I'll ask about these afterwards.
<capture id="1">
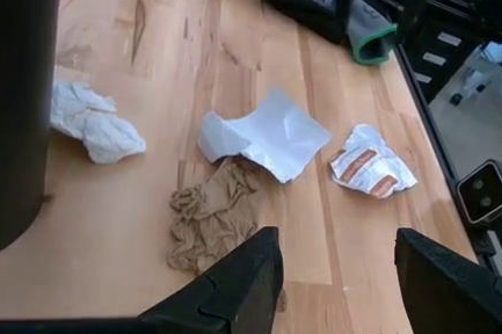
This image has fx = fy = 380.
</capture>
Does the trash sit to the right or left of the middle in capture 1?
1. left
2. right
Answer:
2
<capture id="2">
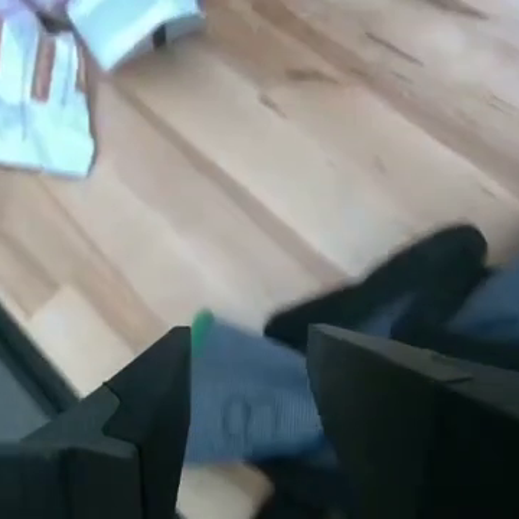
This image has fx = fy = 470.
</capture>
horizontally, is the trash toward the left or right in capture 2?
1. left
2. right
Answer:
1
